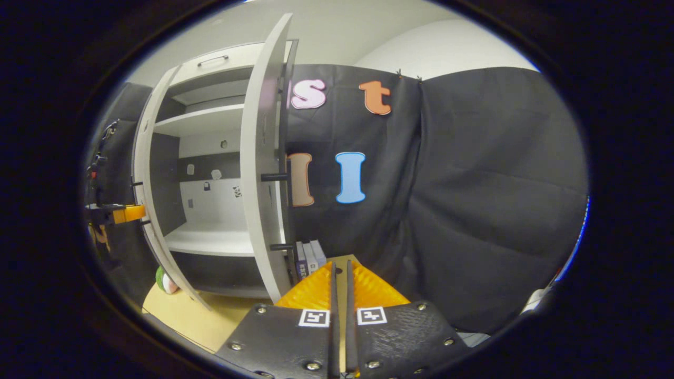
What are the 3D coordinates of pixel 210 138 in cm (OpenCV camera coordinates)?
(-50.8, -25.3, 49.7)

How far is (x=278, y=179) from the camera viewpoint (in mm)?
162

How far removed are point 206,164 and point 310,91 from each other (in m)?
0.62

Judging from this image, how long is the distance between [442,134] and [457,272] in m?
0.76

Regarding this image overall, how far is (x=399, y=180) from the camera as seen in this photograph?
846 mm

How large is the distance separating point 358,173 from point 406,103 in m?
0.54

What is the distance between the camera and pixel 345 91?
0.72 metres

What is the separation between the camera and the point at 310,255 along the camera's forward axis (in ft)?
1.76

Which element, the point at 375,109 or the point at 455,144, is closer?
the point at 455,144

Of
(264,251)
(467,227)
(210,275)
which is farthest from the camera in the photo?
(467,227)

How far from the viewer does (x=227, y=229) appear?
553 mm

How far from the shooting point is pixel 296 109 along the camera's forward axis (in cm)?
70.9

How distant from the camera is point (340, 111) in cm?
74.8

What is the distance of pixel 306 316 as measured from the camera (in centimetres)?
6.0

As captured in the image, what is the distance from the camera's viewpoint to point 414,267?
89.4 cm

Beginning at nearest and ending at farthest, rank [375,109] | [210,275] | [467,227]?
[210,275], [467,227], [375,109]

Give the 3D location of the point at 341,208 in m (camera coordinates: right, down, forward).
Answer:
(0.022, 0.089, 0.872)

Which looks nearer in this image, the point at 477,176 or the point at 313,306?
the point at 313,306

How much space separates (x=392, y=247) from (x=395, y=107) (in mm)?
950

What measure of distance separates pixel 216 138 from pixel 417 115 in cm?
98.6

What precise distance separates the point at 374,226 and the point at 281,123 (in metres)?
0.79

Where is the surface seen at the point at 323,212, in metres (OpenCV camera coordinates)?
(-0.073, 0.110, 0.861)

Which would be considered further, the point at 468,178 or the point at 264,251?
the point at 468,178
